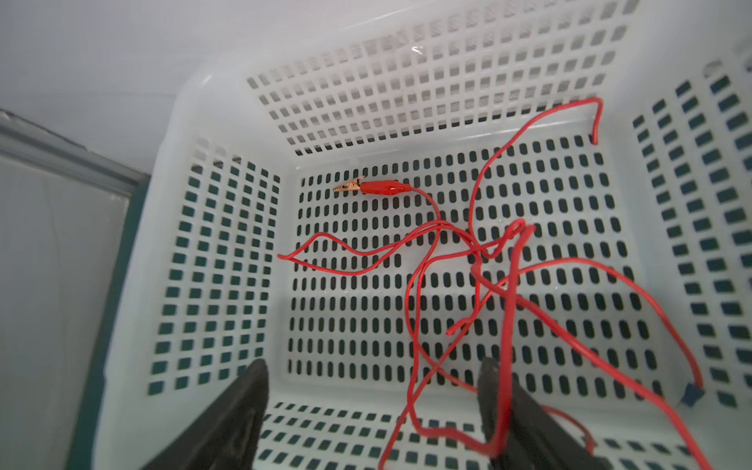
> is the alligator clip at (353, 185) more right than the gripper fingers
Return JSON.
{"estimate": false}
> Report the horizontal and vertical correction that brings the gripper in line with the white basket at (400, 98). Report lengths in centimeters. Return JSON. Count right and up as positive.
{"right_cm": 2.6, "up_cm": 7.9}
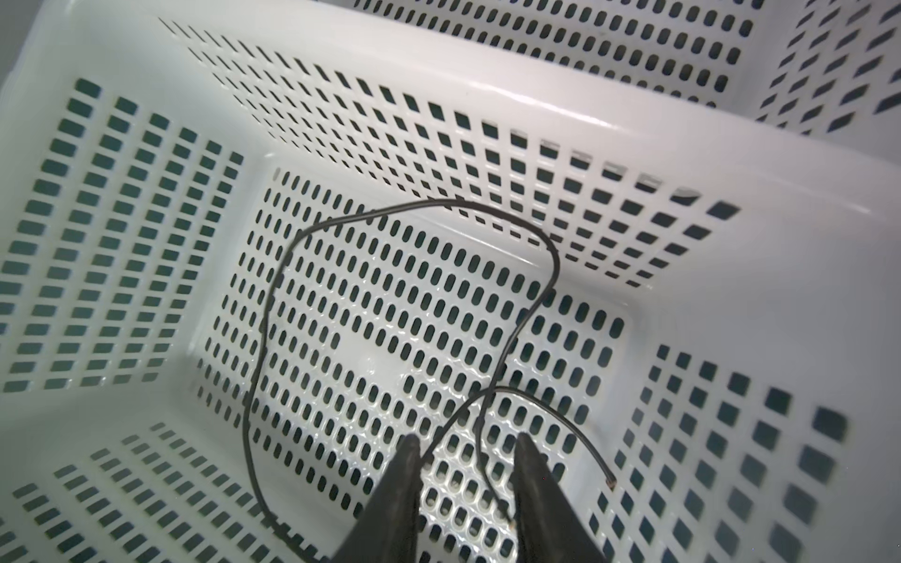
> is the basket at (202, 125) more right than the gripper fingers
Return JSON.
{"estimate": false}
